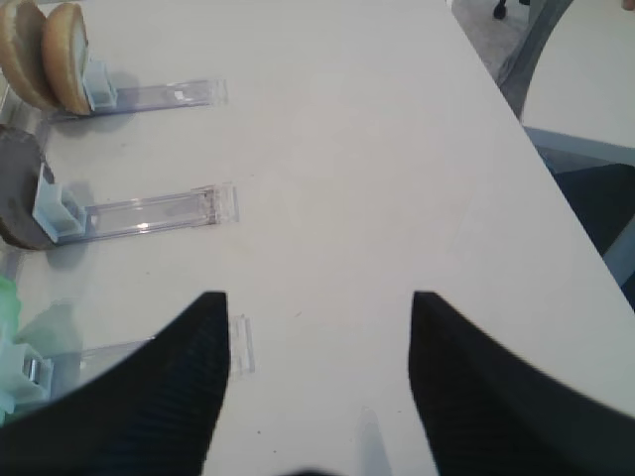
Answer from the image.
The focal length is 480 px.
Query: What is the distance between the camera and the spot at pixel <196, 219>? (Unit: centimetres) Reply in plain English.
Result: I'd estimate 39.6 centimetres.
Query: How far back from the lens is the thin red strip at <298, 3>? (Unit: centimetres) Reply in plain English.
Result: I don't see the thin red strip anywhere in the frame.
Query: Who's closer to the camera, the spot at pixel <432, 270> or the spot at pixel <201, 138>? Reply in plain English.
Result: Going with the spot at pixel <432, 270>.
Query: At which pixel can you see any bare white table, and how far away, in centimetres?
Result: <357, 178>, 42.1 centimetres
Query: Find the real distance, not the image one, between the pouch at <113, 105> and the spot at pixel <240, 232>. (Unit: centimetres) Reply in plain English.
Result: I can't spot any pouch.
